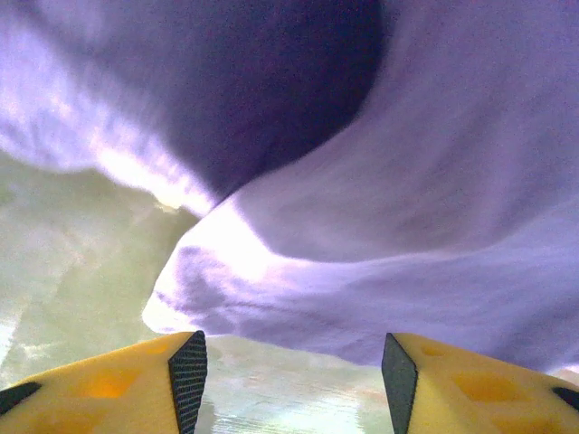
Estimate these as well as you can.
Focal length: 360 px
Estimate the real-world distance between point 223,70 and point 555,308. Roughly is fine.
16 cm.
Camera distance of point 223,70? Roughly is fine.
8 cm.
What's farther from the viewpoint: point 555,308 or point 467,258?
Point 555,308.
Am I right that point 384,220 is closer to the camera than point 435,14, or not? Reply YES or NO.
NO.
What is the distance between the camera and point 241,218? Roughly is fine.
10 cm.
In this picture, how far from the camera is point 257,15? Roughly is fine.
7 cm.
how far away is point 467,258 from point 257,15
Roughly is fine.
10 cm.
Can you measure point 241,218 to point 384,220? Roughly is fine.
4 cm.
